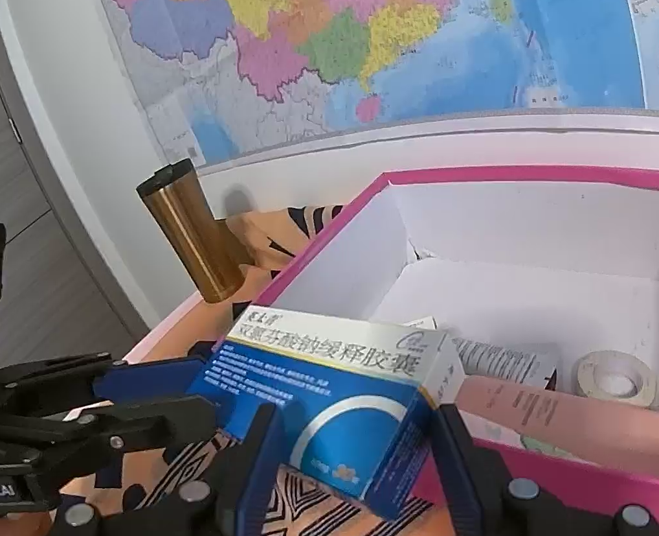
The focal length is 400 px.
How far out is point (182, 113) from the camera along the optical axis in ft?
1.983

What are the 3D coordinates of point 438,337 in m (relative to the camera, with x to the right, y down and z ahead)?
(0.034, 0.021, 0.120)

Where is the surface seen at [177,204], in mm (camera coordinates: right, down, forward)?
(-192, -83, 475)

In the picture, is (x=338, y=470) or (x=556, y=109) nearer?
(x=338, y=470)

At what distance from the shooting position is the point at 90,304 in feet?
4.155

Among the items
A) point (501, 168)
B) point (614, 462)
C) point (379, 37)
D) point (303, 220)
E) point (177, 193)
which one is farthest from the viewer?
point (303, 220)

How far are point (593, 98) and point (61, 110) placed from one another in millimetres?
1306

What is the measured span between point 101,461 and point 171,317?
18.58 inches

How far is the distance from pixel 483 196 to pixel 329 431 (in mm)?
274

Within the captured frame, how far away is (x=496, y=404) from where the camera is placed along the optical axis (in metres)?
0.192

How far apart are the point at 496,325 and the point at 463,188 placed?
12.2 centimetres

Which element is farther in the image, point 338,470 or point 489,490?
point 338,470

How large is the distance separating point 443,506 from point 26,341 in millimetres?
1399

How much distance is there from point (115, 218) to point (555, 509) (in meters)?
1.312

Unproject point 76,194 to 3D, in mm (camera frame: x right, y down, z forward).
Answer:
(-887, -280, 1180)

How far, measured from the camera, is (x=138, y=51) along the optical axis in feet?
1.891

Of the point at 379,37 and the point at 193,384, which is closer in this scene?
the point at 193,384

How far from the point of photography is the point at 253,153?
558 millimetres

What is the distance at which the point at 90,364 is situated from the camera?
0.170 metres

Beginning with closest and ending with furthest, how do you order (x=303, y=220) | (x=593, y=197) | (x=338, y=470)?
(x=338, y=470)
(x=593, y=197)
(x=303, y=220)

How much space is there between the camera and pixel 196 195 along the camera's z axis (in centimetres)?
49.2

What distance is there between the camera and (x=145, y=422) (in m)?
0.121

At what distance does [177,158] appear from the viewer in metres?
0.699
